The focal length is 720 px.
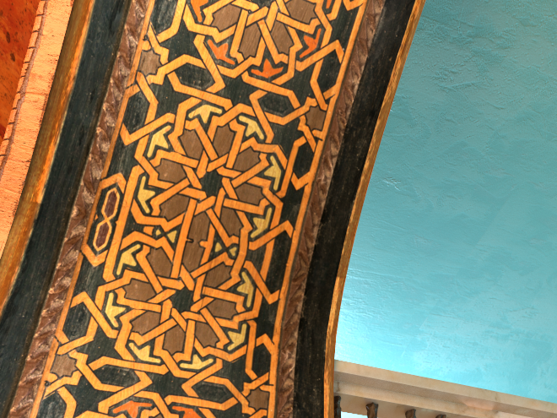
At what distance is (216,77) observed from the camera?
2.81 m

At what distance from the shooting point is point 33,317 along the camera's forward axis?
2487mm

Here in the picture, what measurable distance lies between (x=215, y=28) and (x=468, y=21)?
3.87ft

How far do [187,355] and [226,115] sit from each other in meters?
0.88

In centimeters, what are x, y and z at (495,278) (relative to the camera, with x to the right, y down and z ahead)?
(132, 41, 427)

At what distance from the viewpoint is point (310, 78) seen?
285 cm

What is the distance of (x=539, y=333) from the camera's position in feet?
15.0

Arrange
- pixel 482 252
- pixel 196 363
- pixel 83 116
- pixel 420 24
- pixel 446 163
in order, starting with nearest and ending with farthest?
pixel 196 363 → pixel 83 116 → pixel 420 24 → pixel 446 163 → pixel 482 252

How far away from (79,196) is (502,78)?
1956 mm

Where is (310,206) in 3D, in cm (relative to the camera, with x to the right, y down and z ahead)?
(12, -1, 287)

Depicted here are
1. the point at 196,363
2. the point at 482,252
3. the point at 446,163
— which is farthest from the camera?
the point at 482,252

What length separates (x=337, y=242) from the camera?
287cm

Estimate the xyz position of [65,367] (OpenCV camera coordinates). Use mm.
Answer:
(-632, 492, 2379)

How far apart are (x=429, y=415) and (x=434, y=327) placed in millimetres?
1836

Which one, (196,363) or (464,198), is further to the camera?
(464,198)

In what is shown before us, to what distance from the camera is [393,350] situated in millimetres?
4721

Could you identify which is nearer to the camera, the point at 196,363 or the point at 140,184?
the point at 196,363

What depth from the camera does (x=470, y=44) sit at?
11.0 feet

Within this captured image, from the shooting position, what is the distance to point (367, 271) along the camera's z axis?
427 centimetres

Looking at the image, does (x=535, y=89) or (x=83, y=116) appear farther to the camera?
(x=535, y=89)

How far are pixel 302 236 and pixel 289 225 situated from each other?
0.06 meters

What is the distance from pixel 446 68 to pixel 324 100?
86 cm

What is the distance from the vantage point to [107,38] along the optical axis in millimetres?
2747
